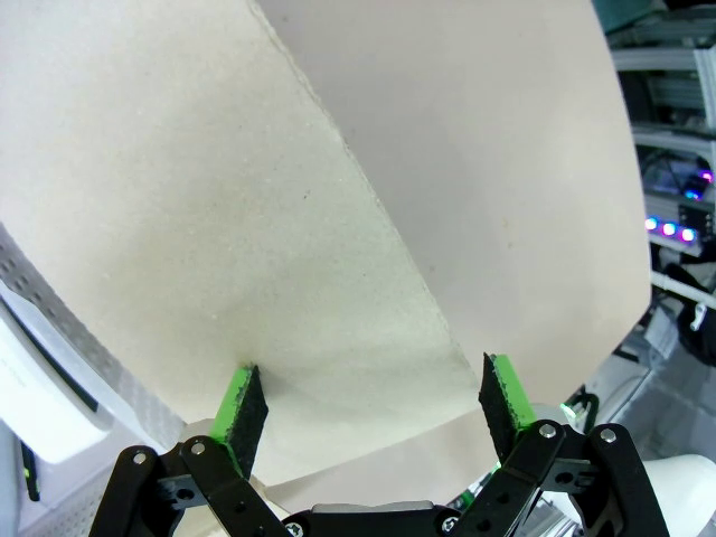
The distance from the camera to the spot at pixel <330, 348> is 14 cm.
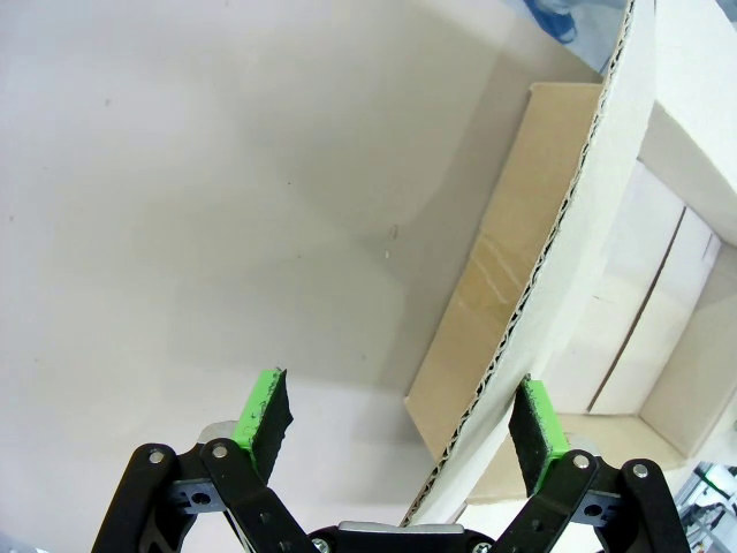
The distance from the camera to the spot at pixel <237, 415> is 29 cm.
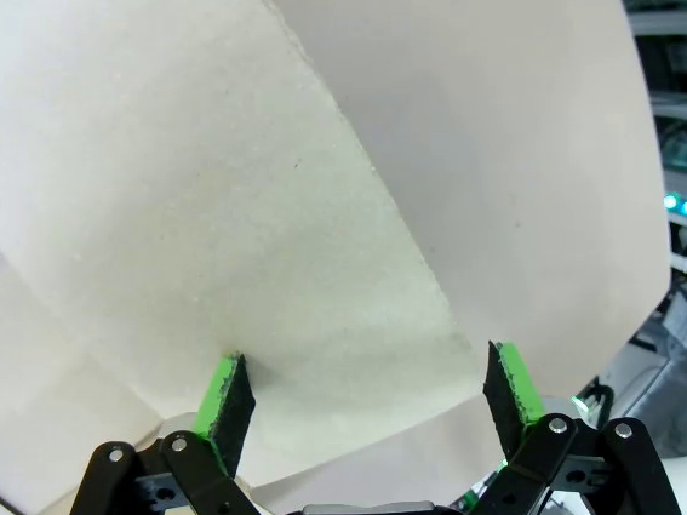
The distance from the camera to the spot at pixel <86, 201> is 11 cm.
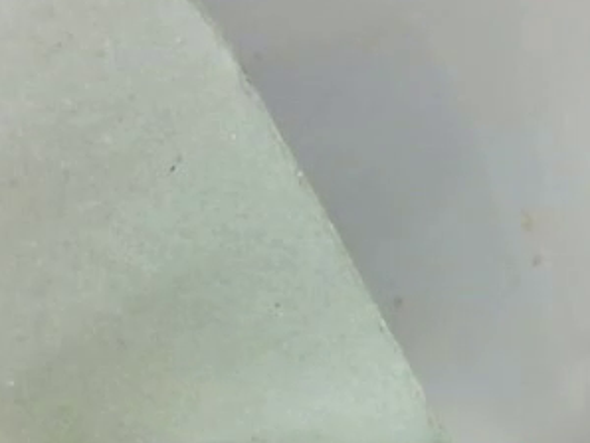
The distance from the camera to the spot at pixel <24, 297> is 11 cm.
